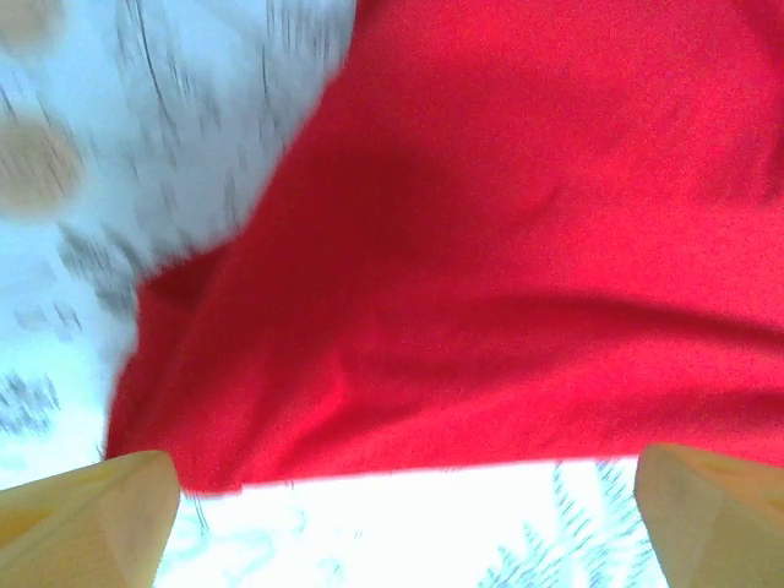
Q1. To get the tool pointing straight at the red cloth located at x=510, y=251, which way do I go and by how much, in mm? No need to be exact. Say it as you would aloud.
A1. Right: thirty-four millimetres / up: eighteen millimetres.

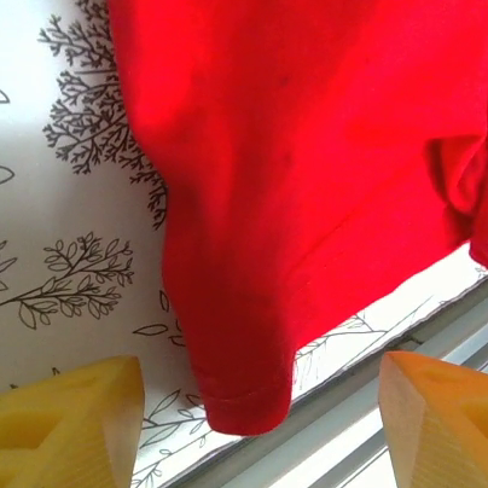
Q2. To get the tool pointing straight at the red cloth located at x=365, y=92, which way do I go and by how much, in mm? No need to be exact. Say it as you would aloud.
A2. Right: twenty-one millimetres / up: fifty millimetres.

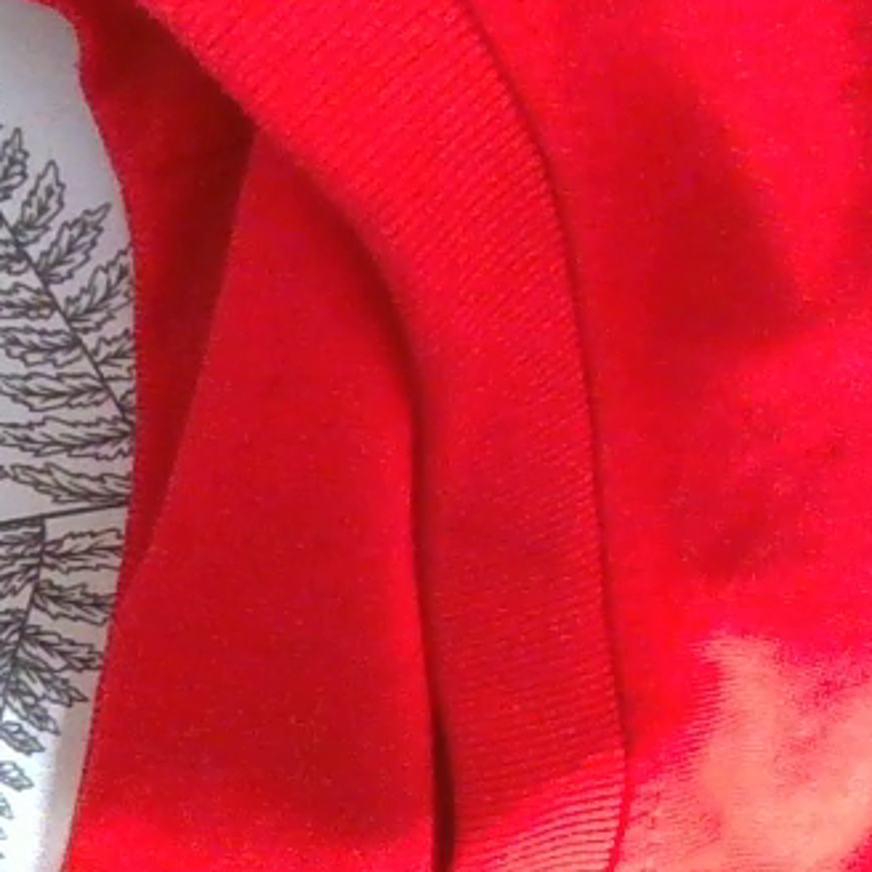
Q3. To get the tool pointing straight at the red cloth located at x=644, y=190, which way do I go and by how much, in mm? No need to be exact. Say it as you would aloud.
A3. Right: twenty-two millimetres / up: fifty-two millimetres.

